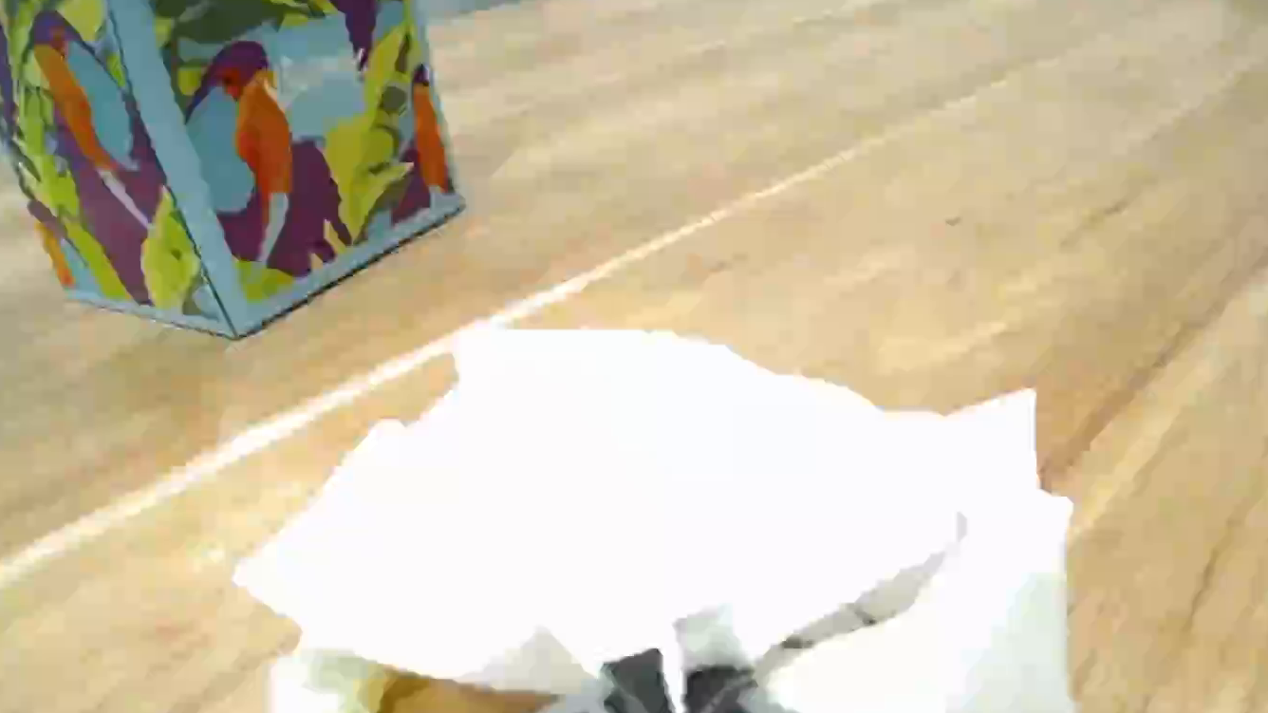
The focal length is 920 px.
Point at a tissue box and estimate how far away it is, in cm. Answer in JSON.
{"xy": [201, 68], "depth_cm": 24.7}
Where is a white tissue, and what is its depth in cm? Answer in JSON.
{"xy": [615, 493], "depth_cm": 14.6}
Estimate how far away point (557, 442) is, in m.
0.157
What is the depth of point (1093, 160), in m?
0.344
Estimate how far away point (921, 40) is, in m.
0.535
